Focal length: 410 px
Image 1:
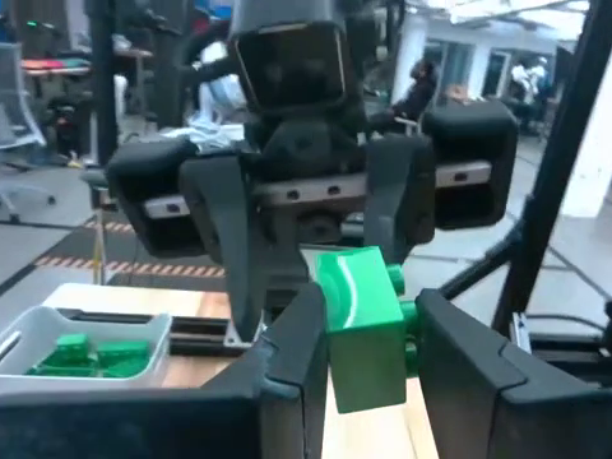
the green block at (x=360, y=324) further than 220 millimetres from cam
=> No.
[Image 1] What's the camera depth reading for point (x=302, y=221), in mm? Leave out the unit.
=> 215
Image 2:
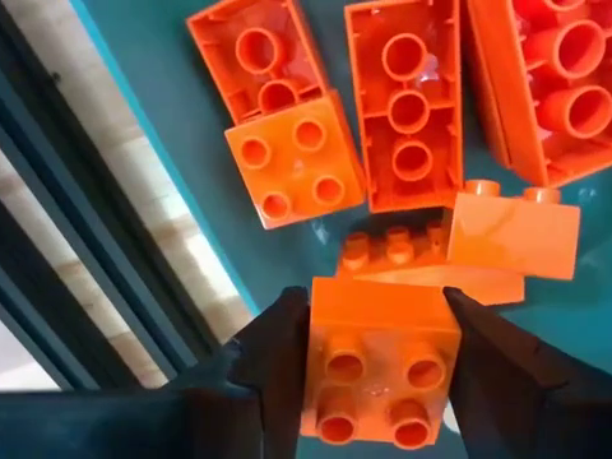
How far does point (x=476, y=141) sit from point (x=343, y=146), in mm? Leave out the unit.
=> 62
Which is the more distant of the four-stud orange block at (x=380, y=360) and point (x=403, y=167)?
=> point (x=403, y=167)
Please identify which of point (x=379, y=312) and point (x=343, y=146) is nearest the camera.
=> point (x=379, y=312)
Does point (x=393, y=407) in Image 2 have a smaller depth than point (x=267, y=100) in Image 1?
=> Yes.
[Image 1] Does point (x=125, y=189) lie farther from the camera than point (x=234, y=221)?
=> Yes.
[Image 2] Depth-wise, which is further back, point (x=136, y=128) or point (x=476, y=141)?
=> point (x=136, y=128)
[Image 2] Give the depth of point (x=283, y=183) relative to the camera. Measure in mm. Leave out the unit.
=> 119
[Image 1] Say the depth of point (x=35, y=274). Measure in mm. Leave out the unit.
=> 2383
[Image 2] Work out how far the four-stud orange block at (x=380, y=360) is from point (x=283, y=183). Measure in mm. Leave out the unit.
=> 57
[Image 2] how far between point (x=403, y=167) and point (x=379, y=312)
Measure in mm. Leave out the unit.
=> 62
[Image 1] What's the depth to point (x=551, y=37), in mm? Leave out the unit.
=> 4000
